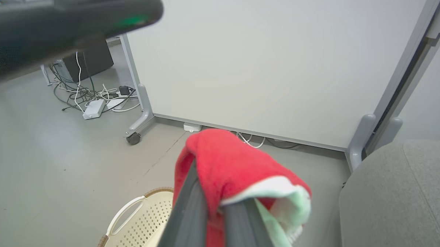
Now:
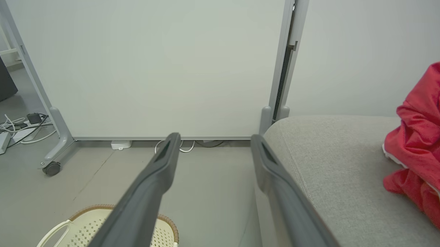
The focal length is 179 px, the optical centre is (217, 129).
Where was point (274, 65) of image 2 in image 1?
[396, 63]
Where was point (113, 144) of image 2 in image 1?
[185, 125]
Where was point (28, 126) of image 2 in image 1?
[119, 96]
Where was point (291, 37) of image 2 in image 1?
[432, 28]
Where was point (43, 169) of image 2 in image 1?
[127, 138]
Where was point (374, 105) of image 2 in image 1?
out of view
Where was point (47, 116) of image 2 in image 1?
[134, 90]
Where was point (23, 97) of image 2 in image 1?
[117, 70]
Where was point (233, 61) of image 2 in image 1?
[338, 53]
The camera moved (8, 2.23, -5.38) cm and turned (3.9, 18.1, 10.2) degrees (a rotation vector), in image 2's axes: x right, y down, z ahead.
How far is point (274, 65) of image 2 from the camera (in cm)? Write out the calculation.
Same point in image 1: (396, 63)
Lens distortion: too large to triangulate
Depth by eye: about 68.5 cm
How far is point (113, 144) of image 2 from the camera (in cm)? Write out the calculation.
Same point in image 1: (185, 125)
Lens distortion: small
Corrected for the turn = (185, 125) rotated by (-3.9, -18.1, -10.2) degrees = (122, 149)
Parallax in x = 122 - 113 = 9 px, too small to triangulate
Depth by eye: about 90.6 cm
